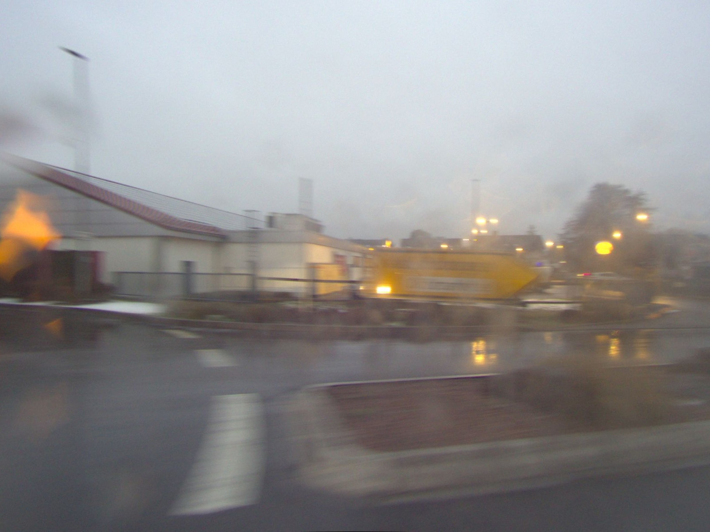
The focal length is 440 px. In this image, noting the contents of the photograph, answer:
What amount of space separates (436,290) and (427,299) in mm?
127

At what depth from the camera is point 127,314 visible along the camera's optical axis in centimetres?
1265

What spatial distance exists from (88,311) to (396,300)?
42.0ft

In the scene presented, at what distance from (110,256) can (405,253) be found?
22152mm

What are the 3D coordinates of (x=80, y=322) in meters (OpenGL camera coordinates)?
(-9.38, -1.84, -14.96)

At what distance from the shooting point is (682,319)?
14.3 metres

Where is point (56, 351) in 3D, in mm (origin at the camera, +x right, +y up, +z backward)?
(-10814, -2991, -15868)

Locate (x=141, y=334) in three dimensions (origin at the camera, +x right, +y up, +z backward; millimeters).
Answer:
(-10696, -3312, -21945)

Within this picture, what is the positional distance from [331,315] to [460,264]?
27.0 ft

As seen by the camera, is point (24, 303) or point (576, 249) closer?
point (576, 249)

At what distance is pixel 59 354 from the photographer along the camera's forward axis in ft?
52.5

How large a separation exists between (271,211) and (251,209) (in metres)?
5.01

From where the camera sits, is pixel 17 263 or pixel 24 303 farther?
pixel 17 263

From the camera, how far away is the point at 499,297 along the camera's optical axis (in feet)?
13.8

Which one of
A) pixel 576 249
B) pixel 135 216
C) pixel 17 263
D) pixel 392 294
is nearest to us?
pixel 576 249

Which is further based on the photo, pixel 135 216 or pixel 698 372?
pixel 135 216

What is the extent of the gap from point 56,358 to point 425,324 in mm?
13491

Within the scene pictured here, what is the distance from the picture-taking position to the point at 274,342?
11.4 m

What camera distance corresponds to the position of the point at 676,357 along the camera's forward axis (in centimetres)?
579

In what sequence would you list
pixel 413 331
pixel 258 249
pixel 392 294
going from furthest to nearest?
pixel 258 249 > pixel 413 331 > pixel 392 294

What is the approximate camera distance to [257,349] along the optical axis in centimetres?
1131

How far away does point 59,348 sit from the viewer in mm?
15935

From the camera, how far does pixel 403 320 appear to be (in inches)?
466
